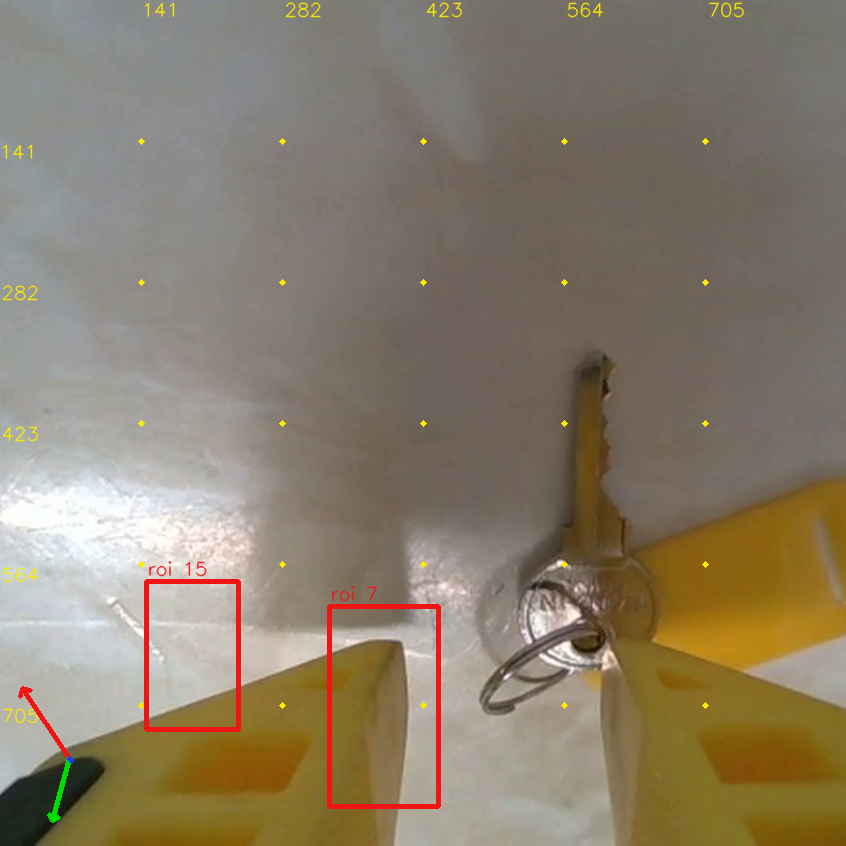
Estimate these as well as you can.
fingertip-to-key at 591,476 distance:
26 millimeters
